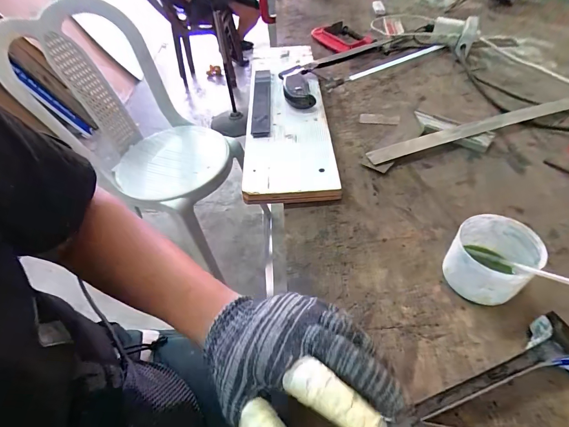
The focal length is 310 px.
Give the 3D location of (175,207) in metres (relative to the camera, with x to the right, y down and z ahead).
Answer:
(-0.335, -0.019, 0.948)

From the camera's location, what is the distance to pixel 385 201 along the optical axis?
376 mm

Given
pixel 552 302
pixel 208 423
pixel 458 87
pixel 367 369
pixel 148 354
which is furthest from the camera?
pixel 458 87

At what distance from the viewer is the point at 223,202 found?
1499 millimetres

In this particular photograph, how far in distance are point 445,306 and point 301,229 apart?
0.537 ft

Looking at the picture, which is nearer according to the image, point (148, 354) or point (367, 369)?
point (367, 369)

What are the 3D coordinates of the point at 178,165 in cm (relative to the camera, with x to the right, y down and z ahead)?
(-38.5, -17.3, 111.2)

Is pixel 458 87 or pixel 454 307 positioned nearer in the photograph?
pixel 454 307

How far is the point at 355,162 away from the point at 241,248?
906 mm

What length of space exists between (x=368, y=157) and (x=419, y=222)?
11.5 centimetres

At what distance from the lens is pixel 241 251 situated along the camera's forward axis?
4.112 feet

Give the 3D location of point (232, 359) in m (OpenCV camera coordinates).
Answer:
(-0.039, 0.110, 0.231)

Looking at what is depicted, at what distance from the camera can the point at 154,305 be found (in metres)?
0.303

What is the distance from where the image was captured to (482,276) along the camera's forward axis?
0.846 ft

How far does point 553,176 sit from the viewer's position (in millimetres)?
383

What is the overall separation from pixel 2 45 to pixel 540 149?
53.76 inches

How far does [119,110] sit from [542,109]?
1.192 meters

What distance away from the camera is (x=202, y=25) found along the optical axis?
87.66 inches

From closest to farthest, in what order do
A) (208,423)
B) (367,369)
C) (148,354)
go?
(367,369)
(208,423)
(148,354)

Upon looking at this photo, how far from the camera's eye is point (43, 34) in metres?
0.900

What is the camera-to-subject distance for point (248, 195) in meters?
0.380

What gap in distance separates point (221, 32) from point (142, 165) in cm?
160.4

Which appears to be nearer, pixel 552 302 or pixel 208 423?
pixel 552 302
